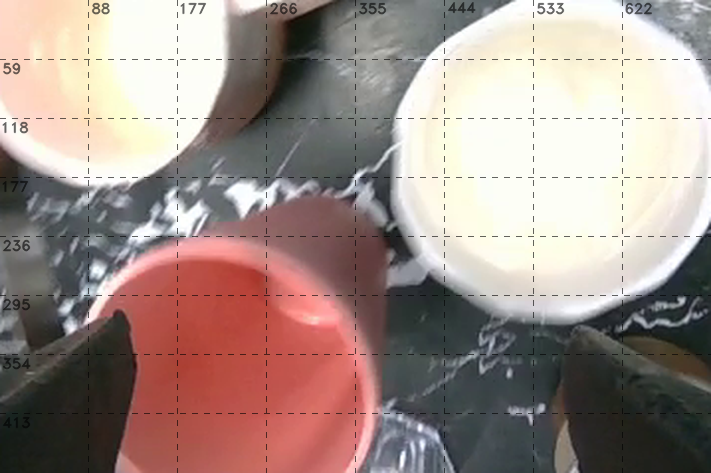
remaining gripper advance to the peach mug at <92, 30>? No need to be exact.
16 cm
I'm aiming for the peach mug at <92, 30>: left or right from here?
Left
